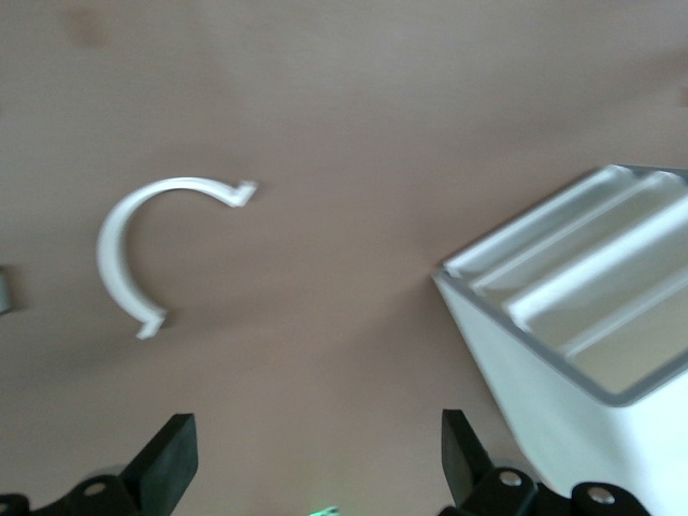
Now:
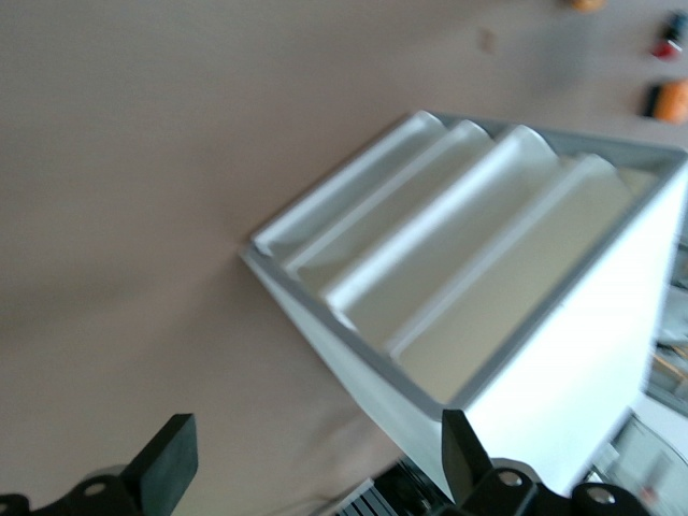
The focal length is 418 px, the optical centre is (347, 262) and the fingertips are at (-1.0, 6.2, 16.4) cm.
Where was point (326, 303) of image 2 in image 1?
[507, 312]
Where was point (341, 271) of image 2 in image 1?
[522, 290]
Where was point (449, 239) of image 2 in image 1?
[632, 271]
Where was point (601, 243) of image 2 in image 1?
out of view
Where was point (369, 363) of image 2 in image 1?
[544, 358]
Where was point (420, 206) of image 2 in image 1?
[603, 240]
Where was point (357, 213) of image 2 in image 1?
[540, 247]
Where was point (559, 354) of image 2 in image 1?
out of view
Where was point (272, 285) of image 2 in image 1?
[456, 301]
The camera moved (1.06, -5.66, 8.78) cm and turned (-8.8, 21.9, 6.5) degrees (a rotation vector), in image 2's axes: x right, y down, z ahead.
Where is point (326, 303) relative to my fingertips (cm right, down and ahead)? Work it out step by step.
Match in image 1: (507, 312)
Lens distortion: small
Corrected for the turn = (507, 312) rotated by (8.8, -21.9, -6.5) degrees = (340, 237)
Disparity in y = 237 - 303 = -66 px
Pixels from centre = 237 - 262 = -25 px
Depth = (focal length * move down - pixels from centre * move ahead) / disparity = (418 * (-5.66) - (-25) * 8.78) / (-66) = (-2365.88 - (-219.5)) / (-66) = -2146.38 / (-66) = 32.5 cm
Right of the camera = (x - centre x) * depth / focal length = (326 - 347) * 32.5 / 418 = -1.6 cm
Down from the camera = (y - centre y) * depth / focal length = (303 - 262) * 32.5 / 418 = 3.2 cm
From the fingertips = (right, down, depth) - fingertips = (-1.6, 3.2, 32.5) - (-1.0, 6.2, 16.4) = (-0.6, -3.0, 16.1) cm
Between the fingers? no
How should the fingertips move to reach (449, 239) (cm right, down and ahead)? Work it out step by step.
Match in image 1: (632, 271)
Lens distortion: small
Corrected for the turn = (632, 271) rotated by (8.8, -21.9, -6.5) degrees = (437, 190)
Disparity in y = 190 - 239 = -49 px
Pixels from centre = 190 - 262 = -72 px
Depth = (focal length * move down - pixels from centre * move ahead) / disparity = (418 * (-5.66) - (-72) * 8.78) / (-49) = (-2365.88 - (-632.16)) / (-49) = -1733.72 / (-49) = 35.4 cm
Right of the camera = (x - centre x) * depth / focal length = (449 - 347) * 35.4 / 418 = 8.6 cm
Down from the camera = (y - centre y) * depth / focal length = (239 - 262) * 35.4 / 418 = -1.9 cm
From the fingertips = (right, down, depth) - fingertips = (8.6, -1.9, 35.4) - (-1.0, 6.2, 16.4) = (9.6, -8.1, 19.0) cm
Between the fingers? no
